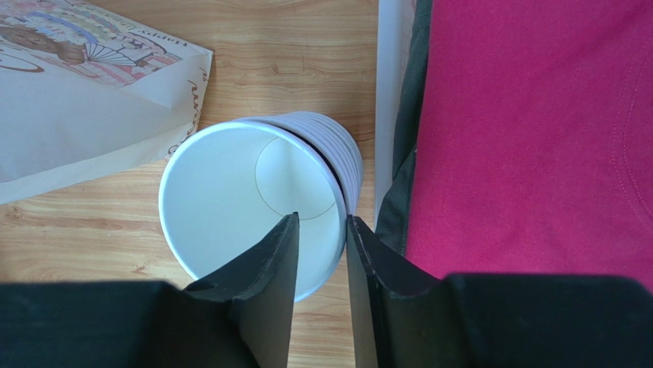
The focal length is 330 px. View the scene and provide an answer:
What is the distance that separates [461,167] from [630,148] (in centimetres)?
9.1

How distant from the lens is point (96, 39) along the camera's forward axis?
0.909 ft

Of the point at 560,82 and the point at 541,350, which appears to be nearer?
the point at 541,350

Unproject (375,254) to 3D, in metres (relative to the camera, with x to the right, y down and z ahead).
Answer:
(0.015, 0.021, 0.095)

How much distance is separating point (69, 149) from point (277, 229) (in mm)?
132

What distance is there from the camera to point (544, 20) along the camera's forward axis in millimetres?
164

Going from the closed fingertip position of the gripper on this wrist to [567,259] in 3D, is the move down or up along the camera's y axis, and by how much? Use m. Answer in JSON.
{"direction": "down", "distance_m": 0.030}

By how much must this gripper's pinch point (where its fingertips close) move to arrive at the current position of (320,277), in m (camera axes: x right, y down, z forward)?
(0.000, 0.026, 0.003)

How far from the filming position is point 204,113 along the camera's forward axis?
0.357 m

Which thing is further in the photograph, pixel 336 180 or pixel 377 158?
pixel 377 158

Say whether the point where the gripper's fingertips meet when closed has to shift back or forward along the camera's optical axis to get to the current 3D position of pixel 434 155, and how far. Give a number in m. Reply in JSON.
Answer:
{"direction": "forward", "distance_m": 0.037}

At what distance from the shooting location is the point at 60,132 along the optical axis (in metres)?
0.170

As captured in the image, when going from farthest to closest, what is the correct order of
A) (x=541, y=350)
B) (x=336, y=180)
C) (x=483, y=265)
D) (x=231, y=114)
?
(x=231, y=114), (x=483, y=265), (x=336, y=180), (x=541, y=350)

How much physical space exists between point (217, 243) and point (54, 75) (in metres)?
0.135

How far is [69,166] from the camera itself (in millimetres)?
173

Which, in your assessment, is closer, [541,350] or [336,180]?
[541,350]

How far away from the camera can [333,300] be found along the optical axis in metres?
0.383

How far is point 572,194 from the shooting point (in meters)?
0.187

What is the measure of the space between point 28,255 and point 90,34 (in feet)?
1.210

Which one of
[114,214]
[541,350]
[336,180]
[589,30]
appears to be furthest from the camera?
[114,214]

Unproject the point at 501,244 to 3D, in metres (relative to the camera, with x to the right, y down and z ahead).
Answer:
(0.108, 0.038, 0.198)

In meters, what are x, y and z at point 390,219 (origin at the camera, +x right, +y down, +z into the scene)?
(0.045, 0.025, 0.218)

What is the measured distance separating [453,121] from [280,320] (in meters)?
0.141

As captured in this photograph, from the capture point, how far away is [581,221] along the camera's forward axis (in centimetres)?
19.1

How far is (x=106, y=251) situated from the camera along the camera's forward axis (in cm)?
43.4

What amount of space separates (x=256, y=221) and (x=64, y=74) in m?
0.144

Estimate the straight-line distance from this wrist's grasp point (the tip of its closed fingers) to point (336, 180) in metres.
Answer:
0.023
